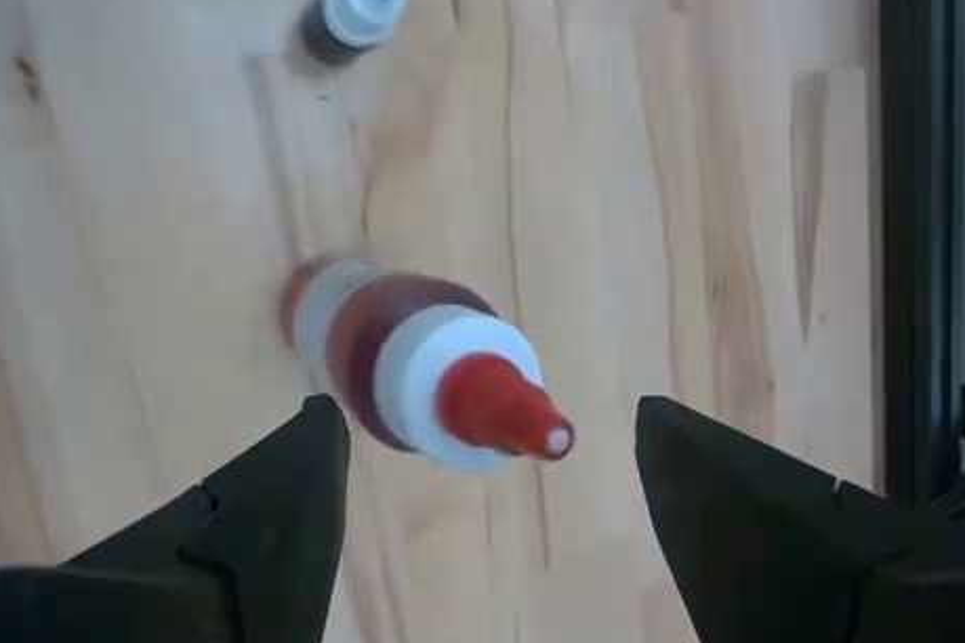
What side-to-side motion aligns the claw with the red-capped bottle at (427, 377)? Report lengths in centimeters.
1.1 cm to the left
